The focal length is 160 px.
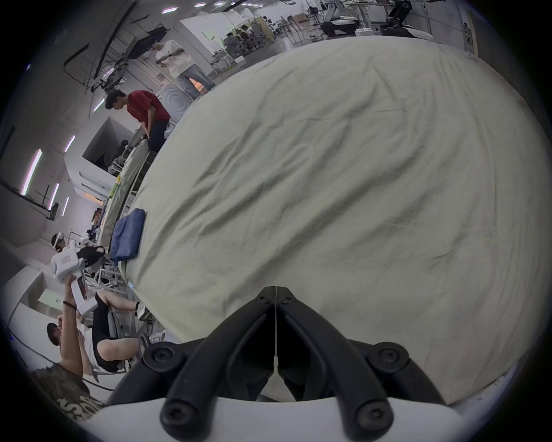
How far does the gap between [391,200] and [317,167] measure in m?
0.093

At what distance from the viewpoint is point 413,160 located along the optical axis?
0.433ft

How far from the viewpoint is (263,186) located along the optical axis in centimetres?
21.5

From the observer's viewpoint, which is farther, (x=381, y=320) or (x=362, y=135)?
(x=362, y=135)

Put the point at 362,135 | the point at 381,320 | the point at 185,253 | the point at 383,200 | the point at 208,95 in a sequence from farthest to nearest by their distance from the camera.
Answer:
the point at 208,95 > the point at 185,253 > the point at 362,135 > the point at 383,200 > the point at 381,320

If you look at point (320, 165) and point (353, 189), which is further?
point (320, 165)

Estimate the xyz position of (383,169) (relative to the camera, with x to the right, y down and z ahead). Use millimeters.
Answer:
(116, -56, 147)

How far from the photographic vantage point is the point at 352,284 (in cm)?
12.7

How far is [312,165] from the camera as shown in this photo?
0.191 m

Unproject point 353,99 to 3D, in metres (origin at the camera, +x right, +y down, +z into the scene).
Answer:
(0.130, -0.204, 0.204)

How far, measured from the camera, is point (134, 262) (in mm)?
362

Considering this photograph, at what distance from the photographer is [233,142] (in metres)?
0.301

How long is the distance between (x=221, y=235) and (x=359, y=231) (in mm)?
173

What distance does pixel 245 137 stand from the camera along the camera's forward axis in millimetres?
289

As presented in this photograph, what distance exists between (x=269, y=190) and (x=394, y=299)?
0.183 meters

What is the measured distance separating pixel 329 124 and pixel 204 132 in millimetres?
393

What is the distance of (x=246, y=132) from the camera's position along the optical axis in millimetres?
295

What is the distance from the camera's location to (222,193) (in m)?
0.252

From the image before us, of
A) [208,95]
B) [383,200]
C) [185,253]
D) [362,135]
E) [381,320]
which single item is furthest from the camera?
[208,95]

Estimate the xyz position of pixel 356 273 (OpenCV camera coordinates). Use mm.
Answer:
(71, 46, 129)

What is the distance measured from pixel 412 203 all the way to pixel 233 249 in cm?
21.0

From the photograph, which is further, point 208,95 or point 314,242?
point 208,95

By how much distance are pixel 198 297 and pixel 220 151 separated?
280 millimetres
